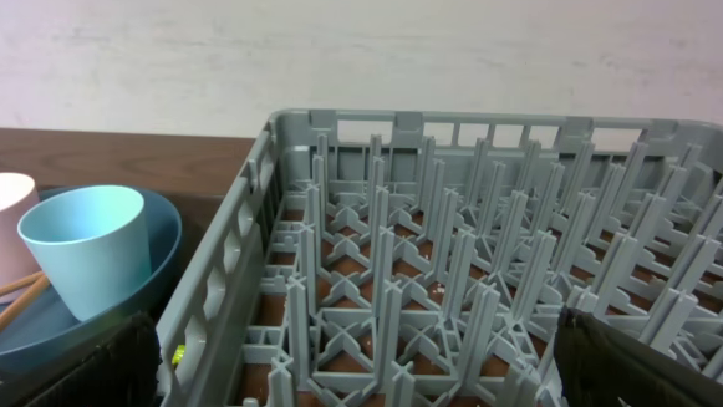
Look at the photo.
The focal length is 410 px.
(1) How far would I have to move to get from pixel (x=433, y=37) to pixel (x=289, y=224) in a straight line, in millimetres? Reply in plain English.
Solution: Pixel (x=289, y=224) lies at a distance from pixel (x=433, y=37) of about 313 mm.
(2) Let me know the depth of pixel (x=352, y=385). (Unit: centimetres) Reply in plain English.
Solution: The camera is separated from pixel (x=352, y=385) by 25.3 cm.
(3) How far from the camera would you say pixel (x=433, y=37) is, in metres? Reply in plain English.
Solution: Pixel (x=433, y=37) appears at a camera distance of 0.523 m.
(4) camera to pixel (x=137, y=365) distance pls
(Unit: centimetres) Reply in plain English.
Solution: In this image, the depth of pixel (x=137, y=365) is roughly 8.7 cm.
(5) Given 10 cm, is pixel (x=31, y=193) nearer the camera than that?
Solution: no
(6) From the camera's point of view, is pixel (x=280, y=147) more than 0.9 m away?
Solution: no
